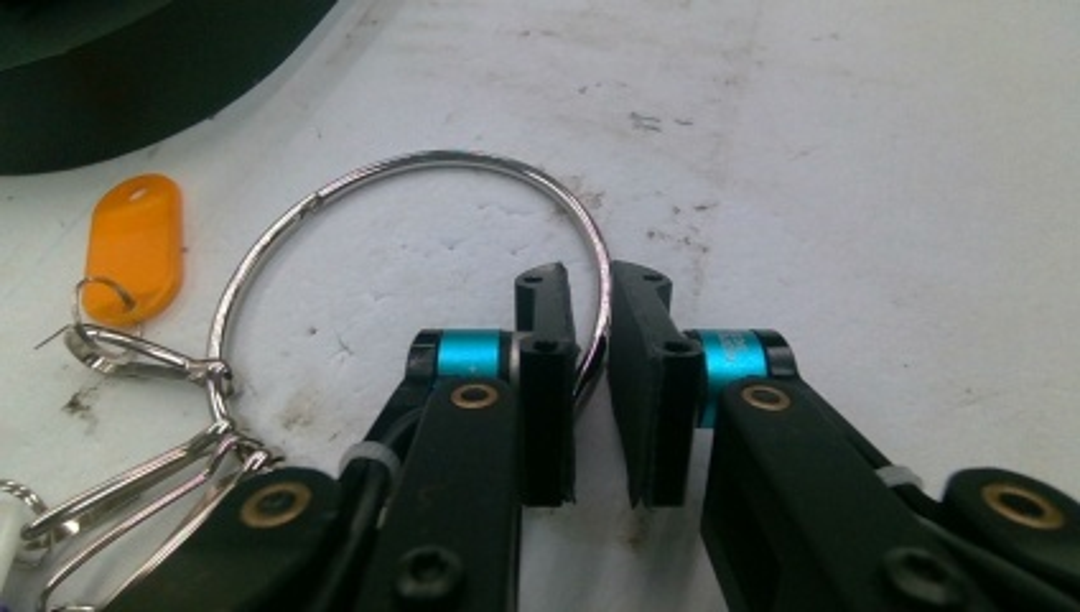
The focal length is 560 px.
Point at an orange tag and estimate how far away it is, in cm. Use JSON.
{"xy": [131, 248], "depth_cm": 13.5}
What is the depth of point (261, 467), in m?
0.106
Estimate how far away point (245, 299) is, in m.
0.129
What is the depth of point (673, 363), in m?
0.074
